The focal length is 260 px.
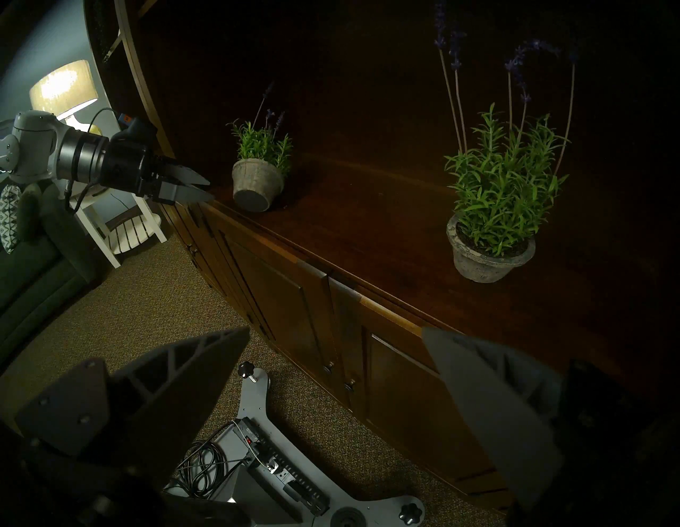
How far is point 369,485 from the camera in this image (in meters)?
0.717

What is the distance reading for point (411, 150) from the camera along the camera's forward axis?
18.99 inches

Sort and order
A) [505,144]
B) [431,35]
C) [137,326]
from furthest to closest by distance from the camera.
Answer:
[137,326] > [431,35] > [505,144]

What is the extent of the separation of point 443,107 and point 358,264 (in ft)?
0.984

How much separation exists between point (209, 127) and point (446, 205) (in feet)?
1.732

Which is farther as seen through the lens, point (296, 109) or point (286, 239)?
point (296, 109)

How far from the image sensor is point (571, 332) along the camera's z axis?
0.800 ft

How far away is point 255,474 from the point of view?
66.3 centimetres

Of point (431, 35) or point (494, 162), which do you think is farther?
point (431, 35)

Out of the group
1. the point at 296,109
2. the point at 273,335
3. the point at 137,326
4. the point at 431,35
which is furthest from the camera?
the point at 137,326

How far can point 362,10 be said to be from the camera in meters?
0.361

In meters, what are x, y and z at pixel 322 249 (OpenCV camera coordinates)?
(-0.020, -0.018, 0.389)

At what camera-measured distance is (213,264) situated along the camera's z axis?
0.886 meters

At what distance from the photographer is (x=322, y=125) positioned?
58.7cm

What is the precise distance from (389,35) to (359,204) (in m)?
0.286

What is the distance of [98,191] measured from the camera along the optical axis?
138.5cm

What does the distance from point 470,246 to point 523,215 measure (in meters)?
0.064

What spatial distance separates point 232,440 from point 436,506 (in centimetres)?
67.7

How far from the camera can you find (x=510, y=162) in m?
0.223

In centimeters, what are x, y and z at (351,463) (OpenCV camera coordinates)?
(5.2, 66.2, 77.4)

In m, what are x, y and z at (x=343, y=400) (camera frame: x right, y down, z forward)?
(0.025, 0.418, 0.754)

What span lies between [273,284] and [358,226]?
0.226m

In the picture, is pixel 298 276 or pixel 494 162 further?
pixel 298 276
